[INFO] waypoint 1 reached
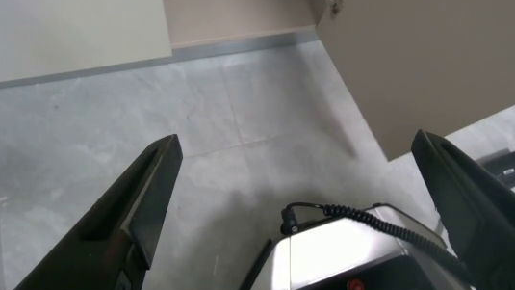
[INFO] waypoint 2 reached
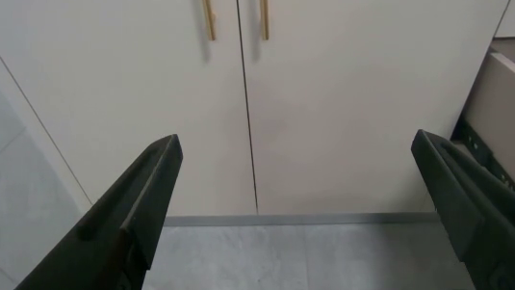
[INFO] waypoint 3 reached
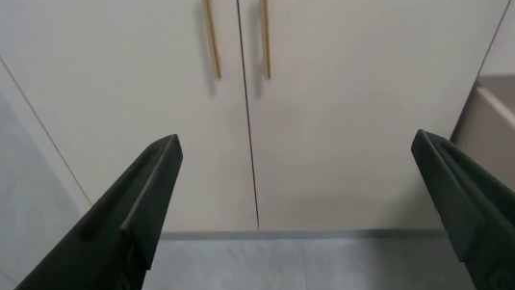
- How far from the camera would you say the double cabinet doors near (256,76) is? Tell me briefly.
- I'd say 52.6 centimeters.
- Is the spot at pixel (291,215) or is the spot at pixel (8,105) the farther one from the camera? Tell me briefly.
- The spot at pixel (291,215) sits farther back.
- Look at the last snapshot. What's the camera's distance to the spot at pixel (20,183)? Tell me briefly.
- Looks like 64.7 centimeters.
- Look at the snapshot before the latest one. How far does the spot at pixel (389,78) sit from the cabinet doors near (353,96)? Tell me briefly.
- Around 6.6 centimeters.
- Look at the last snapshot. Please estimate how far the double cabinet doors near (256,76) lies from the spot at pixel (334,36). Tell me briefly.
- 13.8 centimeters or so.
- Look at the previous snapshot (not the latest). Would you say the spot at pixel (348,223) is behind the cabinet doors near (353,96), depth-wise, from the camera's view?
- yes
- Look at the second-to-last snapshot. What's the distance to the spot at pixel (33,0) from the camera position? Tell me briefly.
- Estimated at 47.1 centimeters.
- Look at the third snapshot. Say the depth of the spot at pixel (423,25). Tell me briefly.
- 46.4 centimeters from the camera.
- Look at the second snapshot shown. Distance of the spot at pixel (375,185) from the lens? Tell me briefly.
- Depth: 68.3 centimeters.
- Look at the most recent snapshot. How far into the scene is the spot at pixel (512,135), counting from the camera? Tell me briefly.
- About 49.7 centimeters.
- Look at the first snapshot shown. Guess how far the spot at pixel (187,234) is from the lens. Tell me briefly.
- I'd say 74.6 centimeters.
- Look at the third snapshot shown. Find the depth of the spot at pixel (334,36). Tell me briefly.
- About 48.0 centimeters.
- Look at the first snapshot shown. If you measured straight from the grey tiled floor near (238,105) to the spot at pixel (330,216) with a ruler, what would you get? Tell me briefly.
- Around 41.7 centimeters, point to point.
